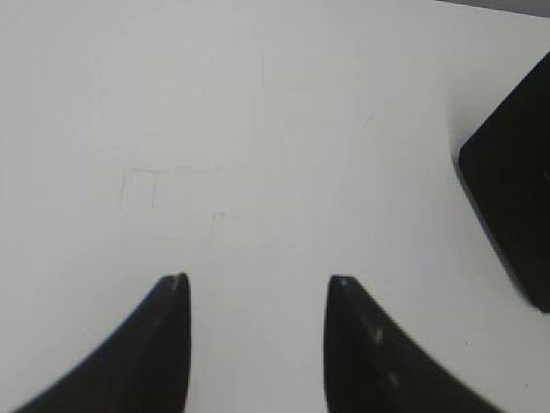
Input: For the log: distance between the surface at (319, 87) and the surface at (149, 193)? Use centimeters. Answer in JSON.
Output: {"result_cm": 19.5}
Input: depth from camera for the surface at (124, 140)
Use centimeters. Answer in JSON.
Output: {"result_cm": 42.6}
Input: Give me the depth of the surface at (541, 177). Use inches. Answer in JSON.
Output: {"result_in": 15.2}
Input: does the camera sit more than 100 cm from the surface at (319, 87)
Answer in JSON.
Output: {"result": false}
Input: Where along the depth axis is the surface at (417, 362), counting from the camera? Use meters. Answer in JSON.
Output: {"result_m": 0.087}
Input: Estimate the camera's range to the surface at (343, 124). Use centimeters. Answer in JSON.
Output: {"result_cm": 47.7}
